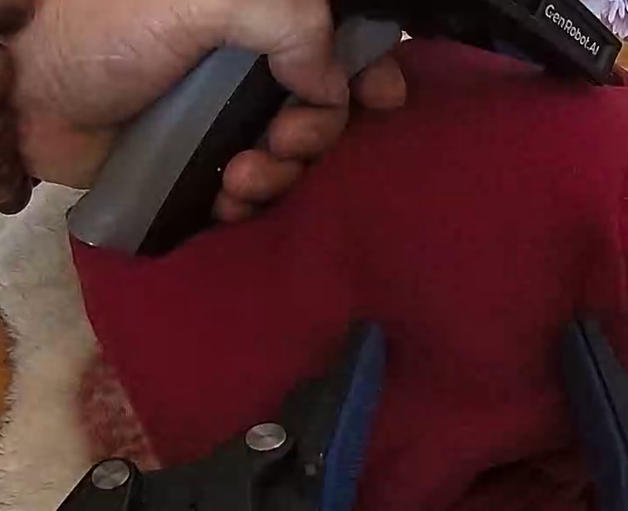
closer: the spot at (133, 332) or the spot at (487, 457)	spot at (487, 457)
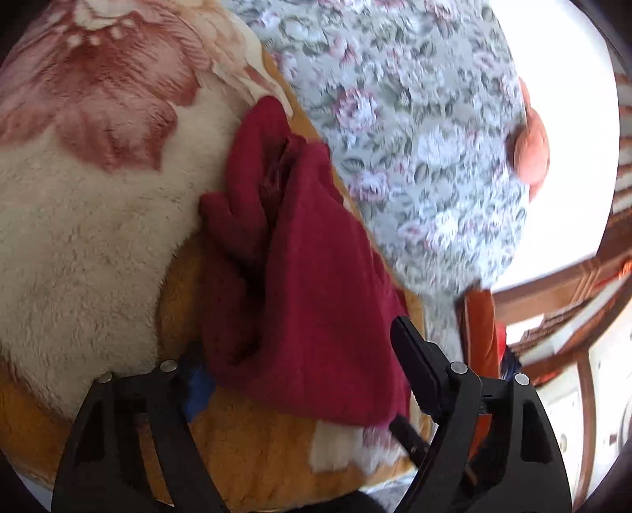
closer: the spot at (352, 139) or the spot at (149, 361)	spot at (149, 361)
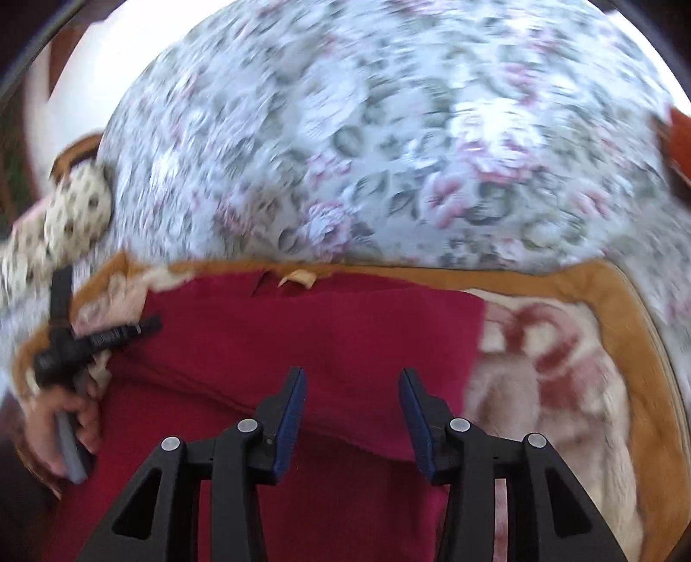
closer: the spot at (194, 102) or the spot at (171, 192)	spot at (194, 102)
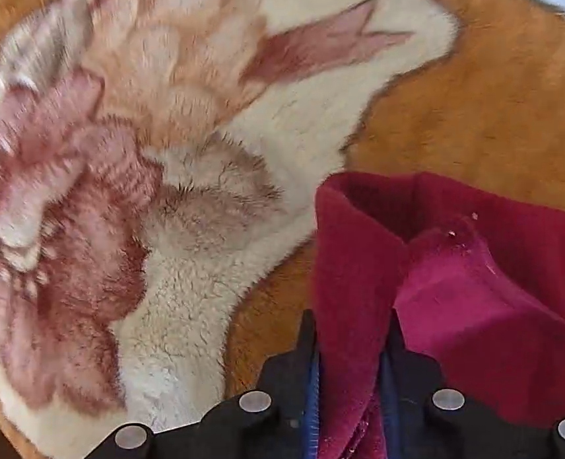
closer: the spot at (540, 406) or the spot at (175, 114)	spot at (540, 406)
